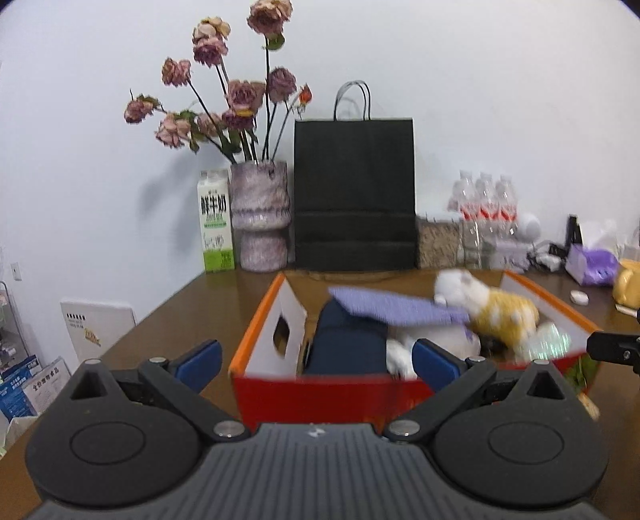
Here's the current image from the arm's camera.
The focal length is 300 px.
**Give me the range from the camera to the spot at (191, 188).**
roughly 28.5 in

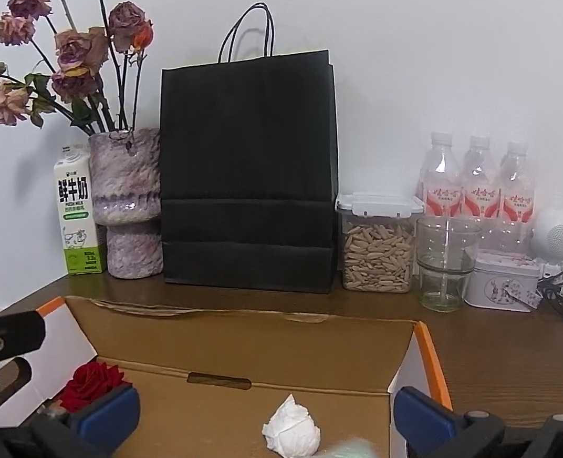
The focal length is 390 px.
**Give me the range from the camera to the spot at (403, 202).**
roughly 20.5 in

